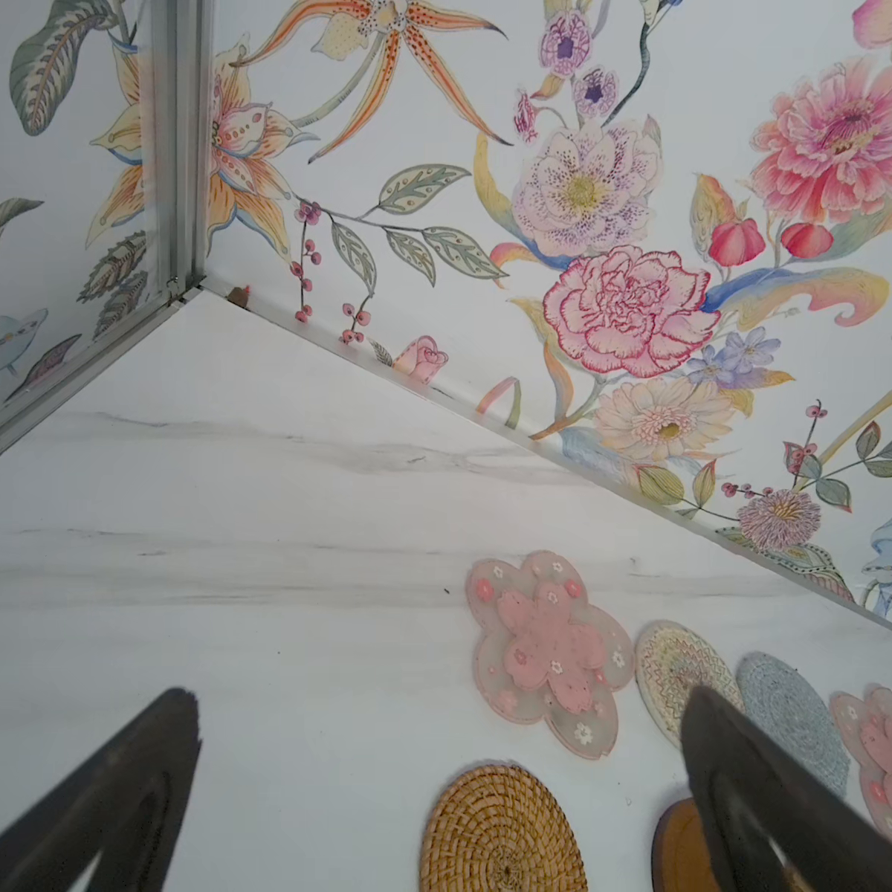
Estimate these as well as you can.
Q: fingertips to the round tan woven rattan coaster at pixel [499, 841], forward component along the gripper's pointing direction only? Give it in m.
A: roughly 0.106 metres
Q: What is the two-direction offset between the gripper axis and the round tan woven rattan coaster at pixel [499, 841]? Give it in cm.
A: right 3.8 centimetres; down 25.4 centimetres
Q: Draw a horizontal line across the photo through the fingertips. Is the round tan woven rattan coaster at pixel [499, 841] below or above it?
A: below
